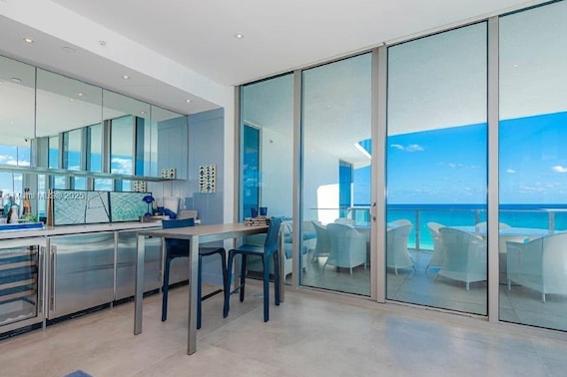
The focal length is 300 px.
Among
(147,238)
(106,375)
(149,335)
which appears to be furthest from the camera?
(147,238)

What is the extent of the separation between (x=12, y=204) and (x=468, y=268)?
446 centimetres

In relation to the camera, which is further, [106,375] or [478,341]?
[478,341]

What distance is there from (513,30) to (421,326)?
2801 millimetres

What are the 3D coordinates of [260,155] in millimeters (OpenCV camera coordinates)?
(-335, -465, 4275)

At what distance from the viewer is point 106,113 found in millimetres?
3579

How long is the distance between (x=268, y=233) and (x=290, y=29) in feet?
6.54

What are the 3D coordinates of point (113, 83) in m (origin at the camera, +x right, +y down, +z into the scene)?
(-1.93, -1.19, 3.42)

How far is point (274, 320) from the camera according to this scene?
293 cm

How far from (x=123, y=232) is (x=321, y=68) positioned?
3036mm

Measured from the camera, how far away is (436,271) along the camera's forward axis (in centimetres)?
314

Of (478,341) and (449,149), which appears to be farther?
(449,149)

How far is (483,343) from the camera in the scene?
2.52m

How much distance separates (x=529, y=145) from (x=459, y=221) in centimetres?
88

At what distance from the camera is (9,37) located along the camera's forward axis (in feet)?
8.00

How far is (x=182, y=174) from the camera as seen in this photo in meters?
4.52

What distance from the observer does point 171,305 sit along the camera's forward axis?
332 centimetres

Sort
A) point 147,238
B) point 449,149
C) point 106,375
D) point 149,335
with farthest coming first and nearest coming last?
point 147,238 > point 449,149 > point 149,335 > point 106,375

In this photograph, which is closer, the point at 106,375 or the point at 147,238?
the point at 106,375

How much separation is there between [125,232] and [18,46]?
1961 millimetres

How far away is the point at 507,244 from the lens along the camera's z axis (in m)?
2.84

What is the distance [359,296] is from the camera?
11.3 ft

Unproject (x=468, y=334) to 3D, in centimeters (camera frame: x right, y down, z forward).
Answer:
(162, 129, 269)
